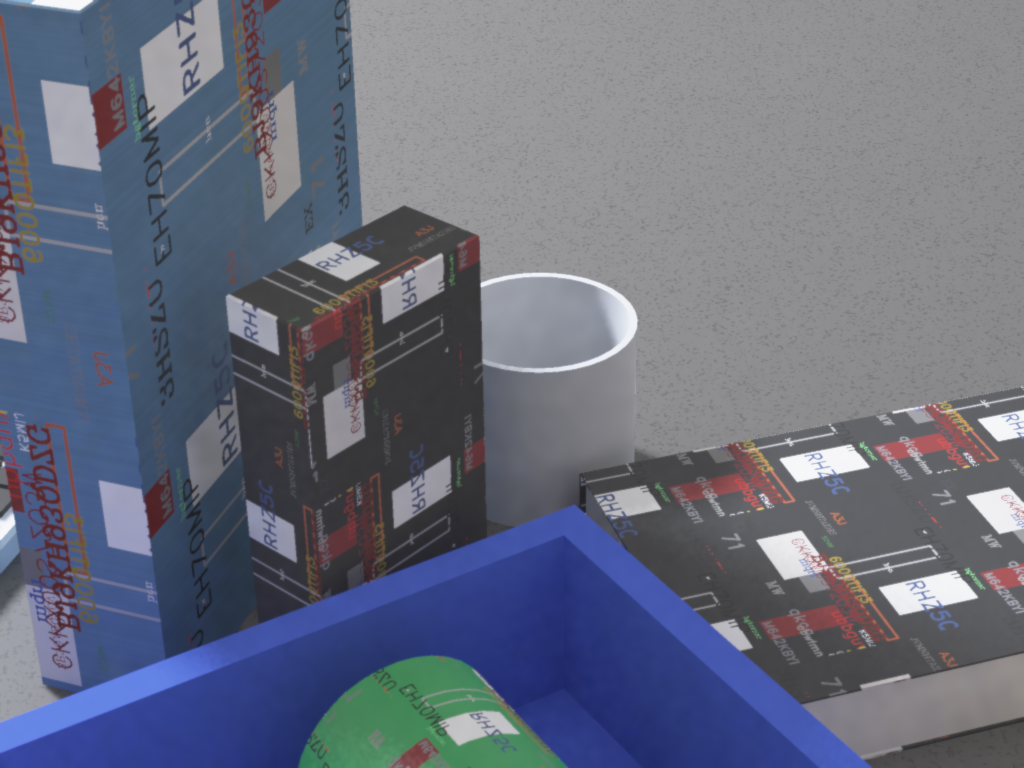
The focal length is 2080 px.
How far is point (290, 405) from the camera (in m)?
0.70
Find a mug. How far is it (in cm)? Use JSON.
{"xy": [553, 404], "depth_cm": 85.0}
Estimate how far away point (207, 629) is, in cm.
79.9
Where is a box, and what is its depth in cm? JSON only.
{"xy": [361, 408], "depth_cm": 71.7}
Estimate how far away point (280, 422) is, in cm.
70.9
